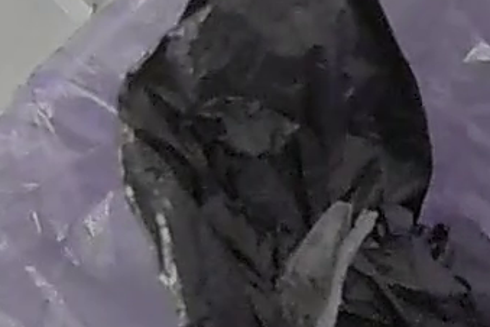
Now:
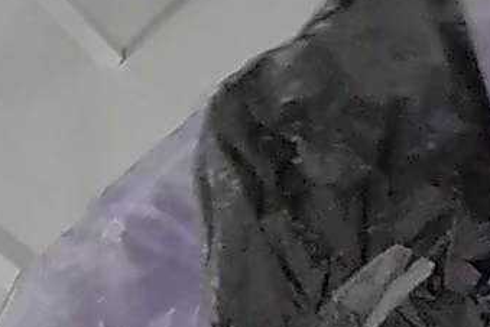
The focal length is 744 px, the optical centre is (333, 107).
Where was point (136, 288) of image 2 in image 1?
[70, 174]
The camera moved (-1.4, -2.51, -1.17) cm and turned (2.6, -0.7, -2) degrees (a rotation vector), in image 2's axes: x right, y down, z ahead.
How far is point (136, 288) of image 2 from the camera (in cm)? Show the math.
Same point in image 1: (70, 174)
Lens distortion: too large to triangulate
Estimated depth ≈ 19.4 cm
